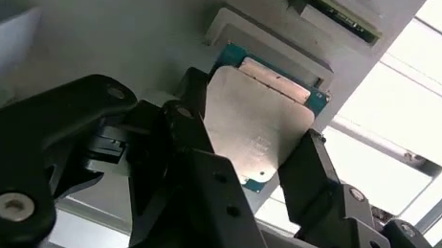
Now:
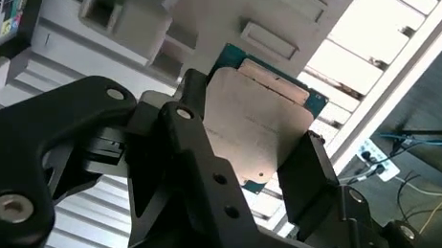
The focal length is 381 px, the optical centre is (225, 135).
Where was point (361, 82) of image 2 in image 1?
[390, 197]
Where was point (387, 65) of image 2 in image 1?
[440, 168]
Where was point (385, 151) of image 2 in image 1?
hidden
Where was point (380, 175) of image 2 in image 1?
hidden
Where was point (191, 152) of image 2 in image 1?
on the gripper
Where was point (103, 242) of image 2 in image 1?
out of view
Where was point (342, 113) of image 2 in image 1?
hidden
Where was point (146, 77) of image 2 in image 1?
out of view
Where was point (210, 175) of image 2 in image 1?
on the gripper
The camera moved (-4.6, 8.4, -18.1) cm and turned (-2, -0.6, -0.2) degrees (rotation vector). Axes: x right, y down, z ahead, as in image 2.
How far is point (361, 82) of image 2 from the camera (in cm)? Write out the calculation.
Same point in image 1: (390, 197)
Lens distortion: small
With the camera's turn undone = (390, 197) rotated by (2, 0.6, 0.2) degrees = (394, 184)
Disparity in y = 184 - 82 = 102 px
Pixels from centre = 184 - 135 = 49 px
Depth = (focal length * move down - pixels from centre * move ahead) / disparity = (381 * 8.4 - 49 * (-18.1)) / 102 = (3200.4 - (-886.9)) / 102 = 4087.3 / 102 = 40.1 cm
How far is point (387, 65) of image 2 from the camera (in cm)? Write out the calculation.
Same point in image 1: (440, 168)
Lens distortion: small
With the camera's turn undone = (440, 168) rotated by (2, 0.6, 0.2) degrees = (445, 156)
Disparity in y = 156 - 65 = 91 px
Pixels from centre = 156 - 135 = 21 px
Depth = (focal length * move down - pixels from centre * move ahead) / disparity = (381 * 8.4 - 21 * (-18.1)) / 91 = (3200.4 - (-380.1)) / 91 = 3580.5 / 91 = 39.3 cm
